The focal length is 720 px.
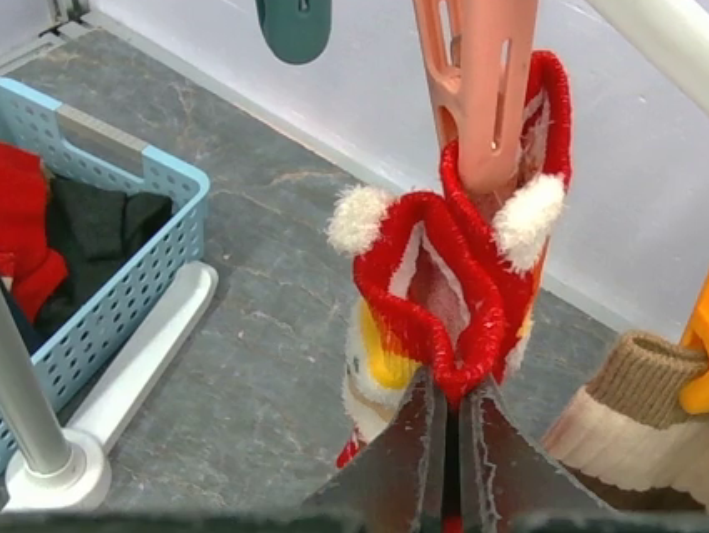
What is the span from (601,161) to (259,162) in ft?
1.053

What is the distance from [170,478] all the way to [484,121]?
1.424 feet

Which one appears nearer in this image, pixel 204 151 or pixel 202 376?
pixel 202 376

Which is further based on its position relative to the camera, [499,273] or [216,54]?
[216,54]

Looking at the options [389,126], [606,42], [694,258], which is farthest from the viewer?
[389,126]

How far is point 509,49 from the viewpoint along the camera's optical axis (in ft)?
0.446

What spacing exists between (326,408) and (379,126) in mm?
279

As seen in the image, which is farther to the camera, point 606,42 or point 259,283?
point 259,283

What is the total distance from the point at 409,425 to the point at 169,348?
1.558 feet

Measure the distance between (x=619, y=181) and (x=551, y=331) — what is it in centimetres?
14.3

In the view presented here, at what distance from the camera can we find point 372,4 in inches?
24.15

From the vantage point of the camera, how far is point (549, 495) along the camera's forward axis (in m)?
0.078

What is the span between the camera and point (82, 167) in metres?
0.627

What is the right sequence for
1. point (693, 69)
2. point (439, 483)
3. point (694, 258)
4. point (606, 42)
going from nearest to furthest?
point (439, 483), point (693, 69), point (606, 42), point (694, 258)

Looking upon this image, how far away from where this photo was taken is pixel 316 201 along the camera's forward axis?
0.684m

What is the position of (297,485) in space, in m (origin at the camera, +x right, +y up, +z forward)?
(-0.038, -0.154, 0.513)

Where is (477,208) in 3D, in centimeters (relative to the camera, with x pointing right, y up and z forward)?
(2.6, 1.2, 15.0)

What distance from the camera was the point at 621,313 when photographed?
63.0 cm

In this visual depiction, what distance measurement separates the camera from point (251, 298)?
61.1cm

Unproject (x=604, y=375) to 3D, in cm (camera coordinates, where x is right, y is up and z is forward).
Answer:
(5.8, -2.5, 16.1)

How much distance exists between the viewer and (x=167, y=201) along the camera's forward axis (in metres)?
0.595

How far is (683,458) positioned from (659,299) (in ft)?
1.590

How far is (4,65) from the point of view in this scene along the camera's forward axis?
2.550 feet
